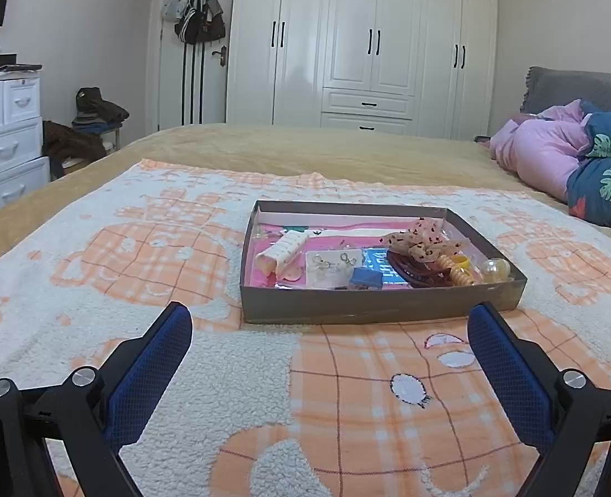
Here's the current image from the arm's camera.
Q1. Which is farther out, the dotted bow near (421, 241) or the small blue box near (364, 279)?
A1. dotted bow

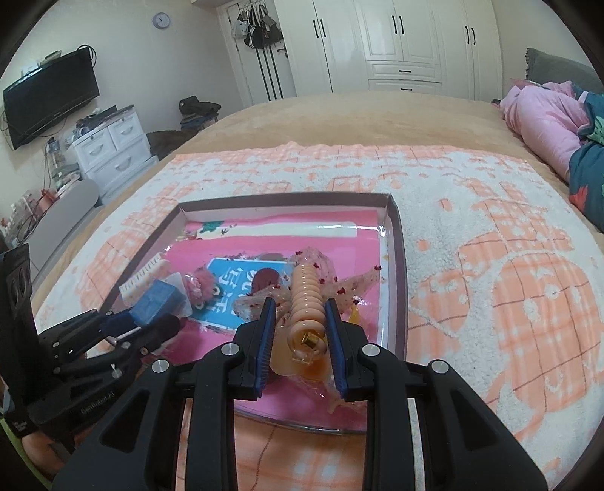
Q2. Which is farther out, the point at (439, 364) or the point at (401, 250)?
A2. point at (401, 250)

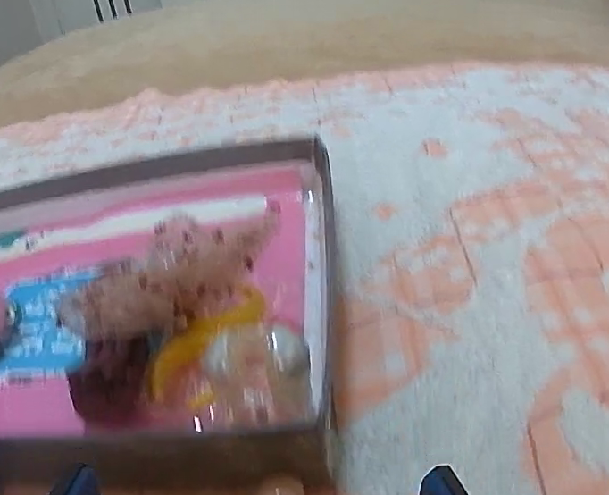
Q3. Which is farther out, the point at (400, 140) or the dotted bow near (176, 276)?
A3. point at (400, 140)

